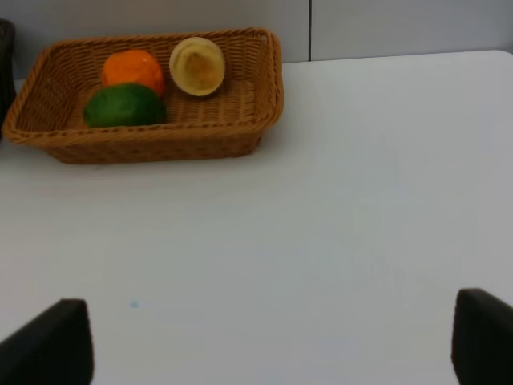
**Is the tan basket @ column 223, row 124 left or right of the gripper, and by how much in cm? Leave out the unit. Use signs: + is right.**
-3.5

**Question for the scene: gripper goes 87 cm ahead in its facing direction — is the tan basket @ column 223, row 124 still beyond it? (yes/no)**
No.

